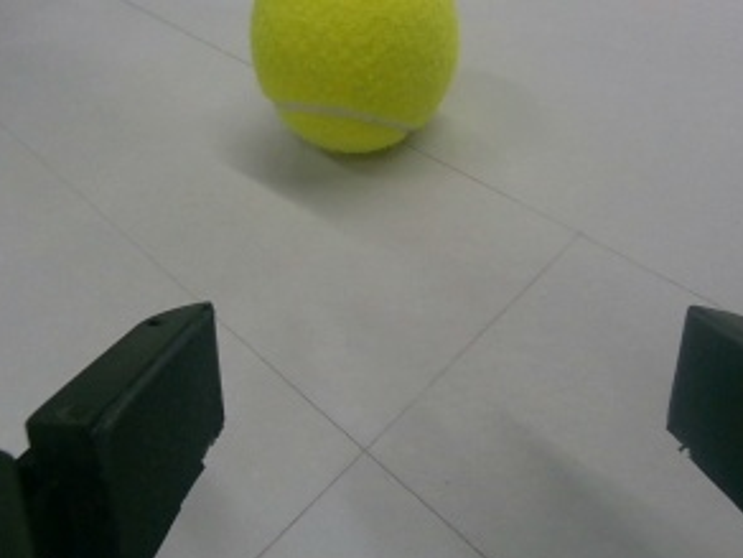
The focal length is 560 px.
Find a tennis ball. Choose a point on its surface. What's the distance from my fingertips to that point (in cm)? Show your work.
Where the fingertips would meet: at (437, 337), depth ≈ 11.2 cm
Tennis ball: at (354, 57), depth ≈ 15.4 cm
Ahead = object depth - fingertip depth = 15.4 - 11.2 = 4.2 cm
Right of the fingertips ≈ -2.0 cm
Down from the fingertips ≈ -7.5 cm
Straight-line distance = √(ahead² + right² + down²) = √(4.2² + (-2.0)² + (-7.5)²) = 8.8 cm
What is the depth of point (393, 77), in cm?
15.8
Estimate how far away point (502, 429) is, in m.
0.130
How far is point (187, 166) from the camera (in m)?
0.197
